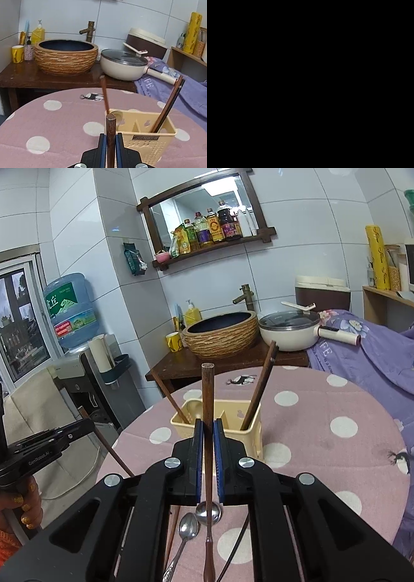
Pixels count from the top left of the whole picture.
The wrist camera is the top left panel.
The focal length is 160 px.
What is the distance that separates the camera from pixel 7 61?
34.06 inches

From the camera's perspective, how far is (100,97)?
0.678 metres

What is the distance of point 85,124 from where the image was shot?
49.5 centimetres

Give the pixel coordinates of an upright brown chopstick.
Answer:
(110, 145)

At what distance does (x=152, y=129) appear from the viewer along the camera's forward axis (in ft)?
1.126

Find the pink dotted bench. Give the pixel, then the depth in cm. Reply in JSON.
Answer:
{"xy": [51, 125], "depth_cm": 46.7}

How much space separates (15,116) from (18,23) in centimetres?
82.9

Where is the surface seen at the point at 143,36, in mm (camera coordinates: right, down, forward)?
(261, -325, 992)

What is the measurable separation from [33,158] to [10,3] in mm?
895

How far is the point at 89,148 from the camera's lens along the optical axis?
405 mm

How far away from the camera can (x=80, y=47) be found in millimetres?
1050

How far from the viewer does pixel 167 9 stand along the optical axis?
45.05 inches

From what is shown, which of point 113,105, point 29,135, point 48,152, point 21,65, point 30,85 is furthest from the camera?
point 21,65

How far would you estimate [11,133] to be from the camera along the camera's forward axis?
0.397m

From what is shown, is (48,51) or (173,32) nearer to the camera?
(48,51)

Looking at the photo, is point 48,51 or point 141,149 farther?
point 48,51

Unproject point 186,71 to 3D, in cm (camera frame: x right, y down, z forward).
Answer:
(77.9, -13.6, 132.2)

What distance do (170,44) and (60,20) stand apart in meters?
0.963

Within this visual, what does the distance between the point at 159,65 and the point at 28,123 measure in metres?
0.771
